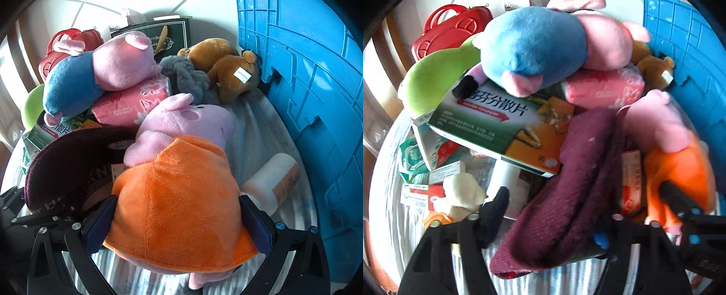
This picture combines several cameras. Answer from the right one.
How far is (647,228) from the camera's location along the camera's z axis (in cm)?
6.1

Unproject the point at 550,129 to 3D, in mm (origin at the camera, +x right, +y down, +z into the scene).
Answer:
(7, -24, 138)

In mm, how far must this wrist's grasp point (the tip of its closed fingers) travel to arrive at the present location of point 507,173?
40

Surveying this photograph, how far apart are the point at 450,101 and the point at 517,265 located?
0.537 feet

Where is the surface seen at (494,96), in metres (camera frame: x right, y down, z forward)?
(-0.054, -0.061, 0.136)

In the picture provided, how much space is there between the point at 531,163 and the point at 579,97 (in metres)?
0.10

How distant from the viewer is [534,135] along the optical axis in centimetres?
13.1

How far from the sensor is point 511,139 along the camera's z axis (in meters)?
0.12

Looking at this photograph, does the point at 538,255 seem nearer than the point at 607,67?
Yes

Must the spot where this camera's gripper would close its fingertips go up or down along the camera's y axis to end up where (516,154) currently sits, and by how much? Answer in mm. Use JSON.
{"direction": "up", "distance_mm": 34}

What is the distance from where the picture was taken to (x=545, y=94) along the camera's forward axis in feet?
0.50

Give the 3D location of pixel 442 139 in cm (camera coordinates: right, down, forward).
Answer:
(-13.9, -1.9, 15.2)

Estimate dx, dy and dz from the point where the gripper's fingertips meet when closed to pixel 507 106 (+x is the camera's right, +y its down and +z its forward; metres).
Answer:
(-0.037, -0.083, 0.005)

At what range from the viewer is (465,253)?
0.142 ft

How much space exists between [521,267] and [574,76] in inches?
7.17

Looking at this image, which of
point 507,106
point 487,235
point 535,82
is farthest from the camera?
point 507,106

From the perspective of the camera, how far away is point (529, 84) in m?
0.10

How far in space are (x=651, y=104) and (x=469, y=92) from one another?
0.20 metres

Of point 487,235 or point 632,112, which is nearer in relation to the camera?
point 487,235

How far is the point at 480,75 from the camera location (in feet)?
0.42

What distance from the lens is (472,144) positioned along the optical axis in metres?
0.12

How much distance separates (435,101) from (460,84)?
0.224 ft

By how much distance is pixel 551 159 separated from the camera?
0.13 metres

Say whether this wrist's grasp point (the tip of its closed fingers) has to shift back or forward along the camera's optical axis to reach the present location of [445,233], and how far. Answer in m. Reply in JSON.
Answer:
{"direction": "back", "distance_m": 0.074}

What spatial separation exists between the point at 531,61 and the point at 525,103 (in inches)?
2.19

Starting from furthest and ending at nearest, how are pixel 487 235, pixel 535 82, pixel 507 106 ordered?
pixel 507 106 → pixel 535 82 → pixel 487 235

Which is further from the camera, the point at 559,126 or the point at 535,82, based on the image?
the point at 559,126
